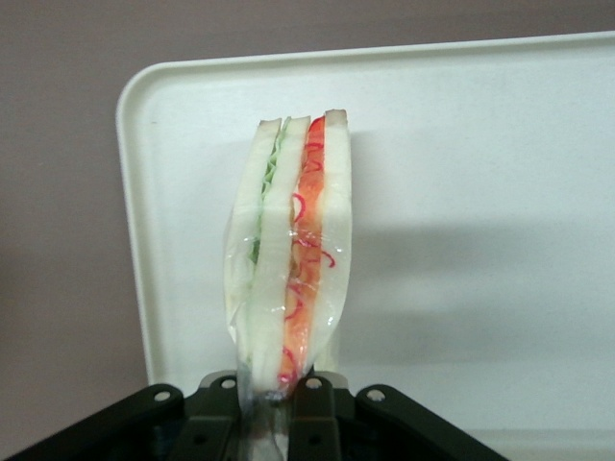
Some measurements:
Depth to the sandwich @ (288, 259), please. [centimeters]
13.2
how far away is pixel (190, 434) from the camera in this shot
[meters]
0.088
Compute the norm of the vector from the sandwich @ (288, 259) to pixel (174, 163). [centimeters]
14.3
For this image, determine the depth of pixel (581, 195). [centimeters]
22.7
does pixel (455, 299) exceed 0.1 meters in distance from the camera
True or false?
True
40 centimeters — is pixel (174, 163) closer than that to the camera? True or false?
True
